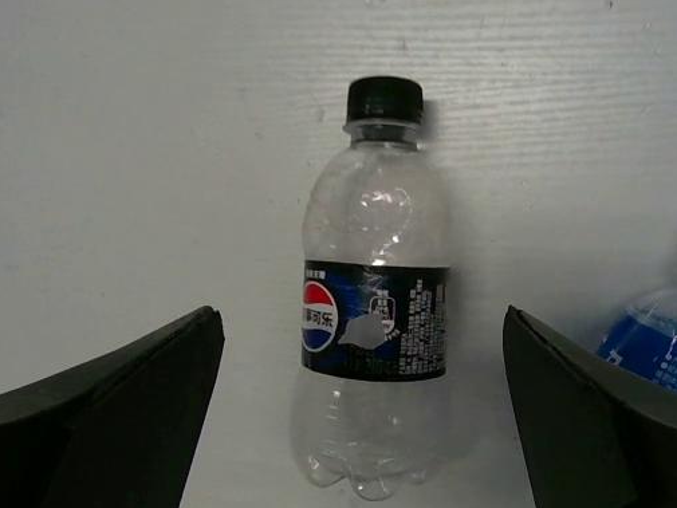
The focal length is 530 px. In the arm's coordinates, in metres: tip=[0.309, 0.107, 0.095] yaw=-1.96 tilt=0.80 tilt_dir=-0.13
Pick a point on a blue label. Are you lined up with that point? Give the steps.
Blue label: pixel (634, 347)
Where the gripper would land, going straight down: (390, 299)
Error right in the picture ≈ 0.080 m
Error up in the picture ≈ -0.014 m
Picture right, in the arm's axes = (cos(yaw), sin(yaw)) = (cos(-1.96), sin(-1.96)) = (-0.379, -0.925)
Picture up, in the arm's axes = (-sin(yaw), cos(yaw)) = (0.925, -0.379)
Move = error right × picture right + error up × picture up = 0.080 × (-0.379, -0.925) + (-0.014) × (0.925, -0.379) = (-0.043, -0.069) m
New position = tip + move = (0.309, 0.107) + (-0.043, -0.069) = (0.266, 0.038) m
Distance to move = √((-0.043)² + (-0.069)²) = 0.081 m
Lined up (within 0.02 m)? 0.081 ≥ 0.02, so no
